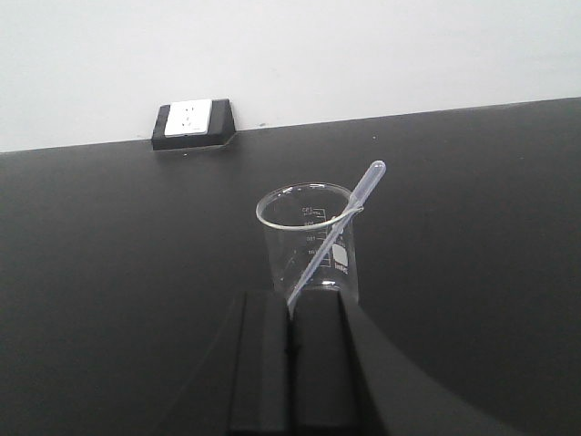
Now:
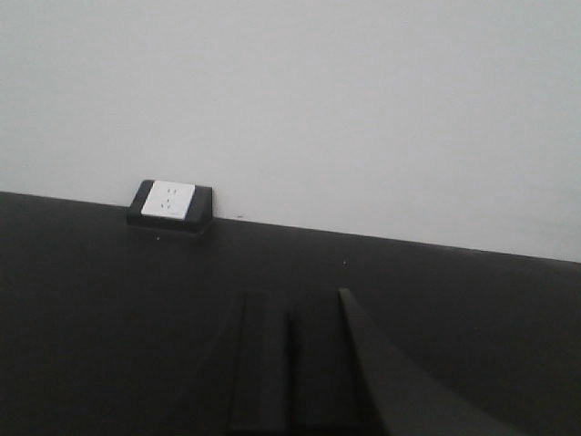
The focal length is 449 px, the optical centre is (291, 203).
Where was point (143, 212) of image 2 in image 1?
[166, 133]
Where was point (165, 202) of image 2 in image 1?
[185, 120]
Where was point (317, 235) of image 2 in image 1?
[343, 124]
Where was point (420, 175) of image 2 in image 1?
[439, 35]
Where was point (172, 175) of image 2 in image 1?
[187, 95]
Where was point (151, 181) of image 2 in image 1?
[168, 105]
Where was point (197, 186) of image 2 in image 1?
[213, 100]
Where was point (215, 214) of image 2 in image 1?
[237, 127]
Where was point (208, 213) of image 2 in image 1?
[230, 126]
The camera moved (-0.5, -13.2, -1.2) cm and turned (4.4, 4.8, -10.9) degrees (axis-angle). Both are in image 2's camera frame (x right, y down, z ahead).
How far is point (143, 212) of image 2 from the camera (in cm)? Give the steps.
In image 1: (166, 133)
Lens distortion: small
Without the rotation = (166, 133) rotated by (-4.4, -4.8, 10.9) degrees = (139, 140)
Disparity in y = 140 - 212 = -72 px
Pixels from centre = 140 - 203 = -63 px
Depth = (focal length * move down - pixels from centre * move ahead) / disparity = (449 * (-13.2) - (-63) * (-1.2)) / (-72) = (-5926.8 - 75.6) / (-72) = -6002.4 / (-72) = 83.4 cm
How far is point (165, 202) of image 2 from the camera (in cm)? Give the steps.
In image 1: (185, 120)
Lens distortion: small
Without the rotation = (185, 120) rotated by (-4.4, -4.8, 10.9) degrees = (161, 131)
Disparity in y = 131 - 202 = -71 px
Pixels from centre = 131 - 203 = -72 px
Depth = (focal length * move down - pixels from centre * move ahead) / disparity = (449 * (-13.2) - (-72) * (-1.2)) / (-71) = (-5926.8 - 86.4) / (-71) = -6013.2 / (-71) = 84.7 cm
